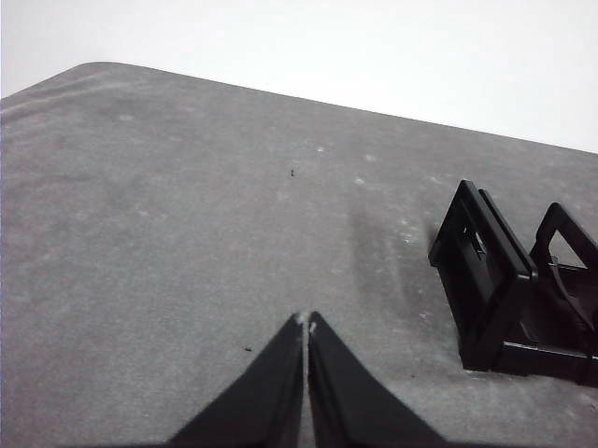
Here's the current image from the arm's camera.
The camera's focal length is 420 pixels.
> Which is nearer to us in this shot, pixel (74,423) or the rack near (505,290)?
pixel (74,423)
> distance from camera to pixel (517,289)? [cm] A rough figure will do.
24
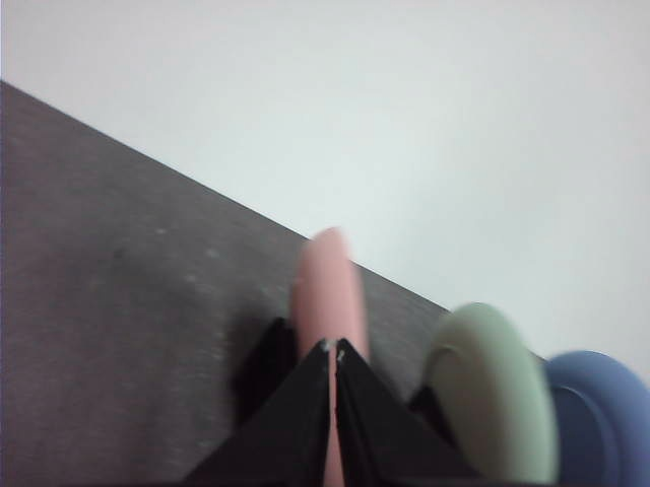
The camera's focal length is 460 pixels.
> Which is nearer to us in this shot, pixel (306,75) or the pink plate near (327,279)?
pink plate near (327,279)
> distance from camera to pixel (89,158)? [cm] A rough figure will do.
59
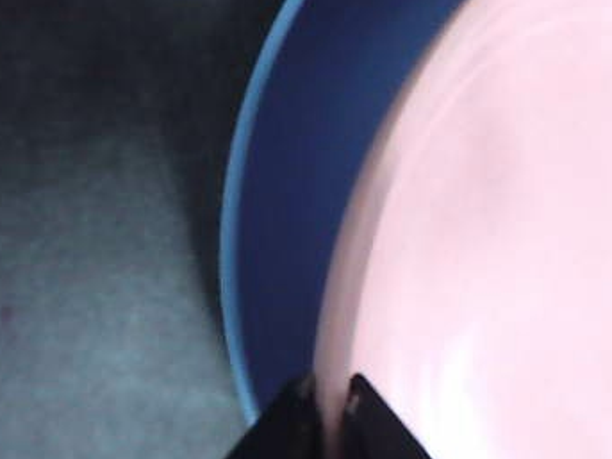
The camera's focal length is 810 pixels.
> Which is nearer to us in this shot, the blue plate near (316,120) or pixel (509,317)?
pixel (509,317)
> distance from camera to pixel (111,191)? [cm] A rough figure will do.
18
